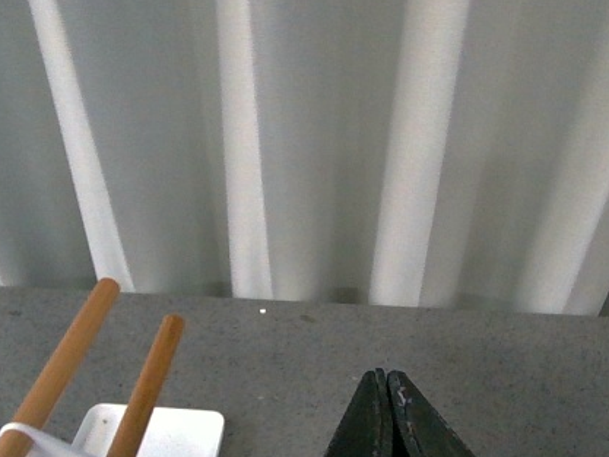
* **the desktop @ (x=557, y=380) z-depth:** 51 centimeters
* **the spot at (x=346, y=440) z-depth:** 8 centimeters
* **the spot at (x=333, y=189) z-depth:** 55 centimeters
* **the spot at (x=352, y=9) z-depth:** 46 centimeters
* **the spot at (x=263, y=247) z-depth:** 56 centimeters
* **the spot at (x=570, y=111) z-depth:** 51 centimeters
